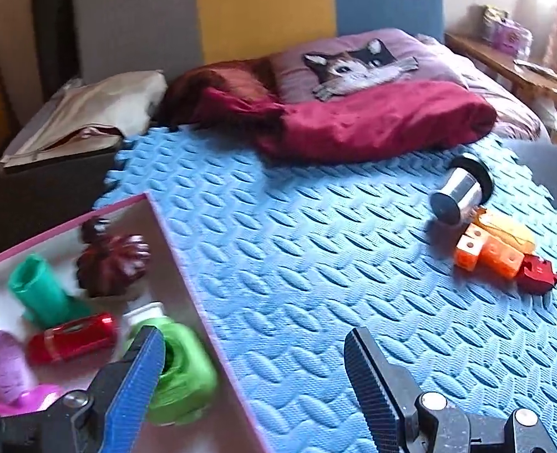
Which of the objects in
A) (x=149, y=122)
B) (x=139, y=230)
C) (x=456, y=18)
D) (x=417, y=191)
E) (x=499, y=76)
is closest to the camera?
(x=139, y=230)

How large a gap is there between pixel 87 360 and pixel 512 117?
2.511 ft

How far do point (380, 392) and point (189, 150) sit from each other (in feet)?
1.237

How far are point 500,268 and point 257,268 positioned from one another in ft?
0.702

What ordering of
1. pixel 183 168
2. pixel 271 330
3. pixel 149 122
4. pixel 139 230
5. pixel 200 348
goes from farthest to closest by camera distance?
1. pixel 149 122
2. pixel 183 168
3. pixel 139 230
4. pixel 271 330
5. pixel 200 348

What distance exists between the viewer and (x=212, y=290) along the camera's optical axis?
25.4 centimetres

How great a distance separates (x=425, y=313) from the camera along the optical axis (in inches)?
9.31

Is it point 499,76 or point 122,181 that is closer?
point 122,181

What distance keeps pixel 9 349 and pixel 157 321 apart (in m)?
0.125

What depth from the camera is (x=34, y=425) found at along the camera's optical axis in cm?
5.7

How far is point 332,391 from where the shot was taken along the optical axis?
0.643 feet

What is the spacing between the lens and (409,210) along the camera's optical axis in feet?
1.052

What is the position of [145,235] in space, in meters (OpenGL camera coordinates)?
(-0.119, -0.007, -0.288)

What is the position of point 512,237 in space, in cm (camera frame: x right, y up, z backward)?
(21.8, -0.7, -26.1)

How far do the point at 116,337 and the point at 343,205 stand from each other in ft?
0.757

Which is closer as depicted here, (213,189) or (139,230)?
(139,230)

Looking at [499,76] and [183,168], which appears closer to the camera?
[183,168]

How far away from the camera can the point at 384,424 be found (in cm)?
7.4

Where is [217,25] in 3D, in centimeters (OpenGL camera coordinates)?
(-15.7, 55.3, -80.4)

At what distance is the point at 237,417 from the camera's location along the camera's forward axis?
0.592ft

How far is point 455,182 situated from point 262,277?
19.7 centimetres

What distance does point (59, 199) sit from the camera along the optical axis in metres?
0.372

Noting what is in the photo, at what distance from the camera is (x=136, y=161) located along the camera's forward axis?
0.390 meters
